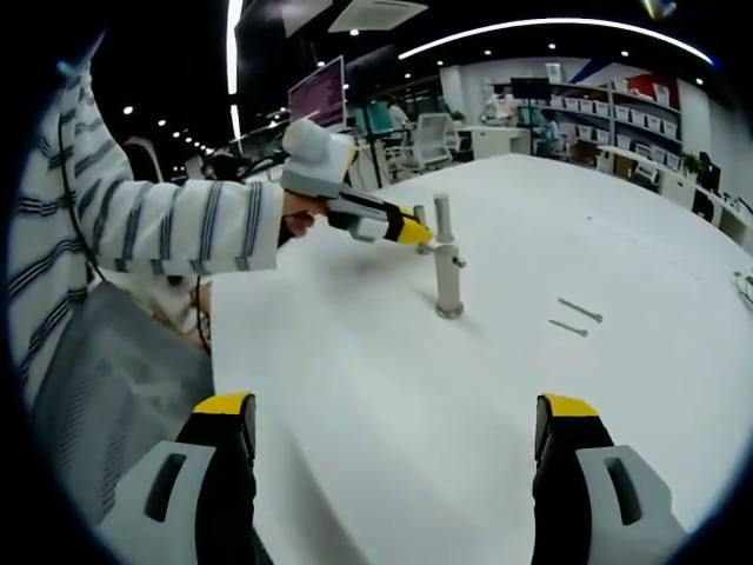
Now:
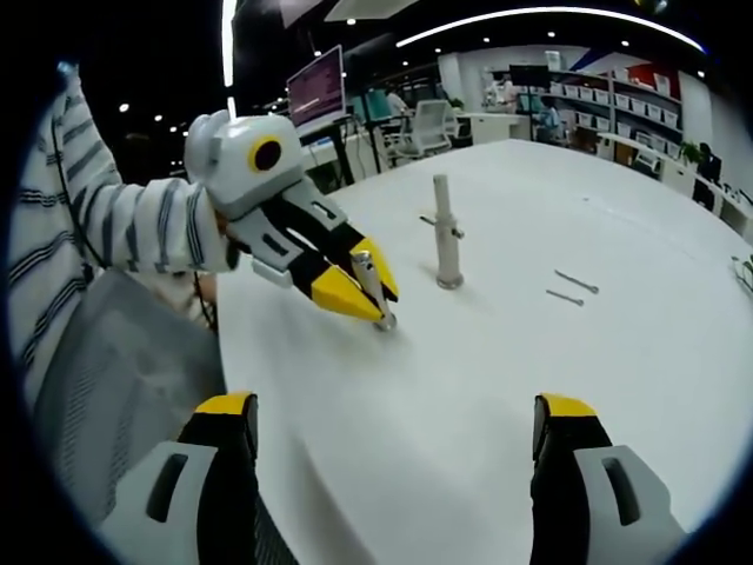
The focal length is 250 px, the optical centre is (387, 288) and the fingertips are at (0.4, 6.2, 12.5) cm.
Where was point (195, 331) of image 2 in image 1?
[185, 349]
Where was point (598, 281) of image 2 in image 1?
[602, 308]
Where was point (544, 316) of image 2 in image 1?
[546, 346]
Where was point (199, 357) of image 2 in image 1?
[190, 375]
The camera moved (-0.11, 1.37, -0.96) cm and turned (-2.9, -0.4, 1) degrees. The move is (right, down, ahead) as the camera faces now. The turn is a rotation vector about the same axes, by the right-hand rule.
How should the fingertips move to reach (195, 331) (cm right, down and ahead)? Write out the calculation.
Same point in image 1: (185, 349)
Lens distortion: too large to triangulate
Depth ≈ 23.3 cm
Right of the camera ≈ -23.1 cm
Down from the camera ≈ 5.2 cm
From the fingertips = (right, down, depth) - fingertips = (-23.1, 5.2, 23.3) - (0.4, 6.2, 12.5) = (-23.5, -1.0, 10.8) cm
Is that point where the fingertips would close? no
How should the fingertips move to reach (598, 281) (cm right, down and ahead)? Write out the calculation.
Same point in image 1: (602, 308)
Lens distortion: too large to triangulate
Depth ≈ 19.2 cm
Right of the camera ≈ 22.0 cm
Down from the camera ≈ -0.7 cm
From the fingertips = (right, down, depth) - fingertips = (22.0, -0.7, 19.2) - (0.4, 6.2, 12.5) = (21.6, -6.9, 6.7) cm
Is that point where the fingertips would close? no
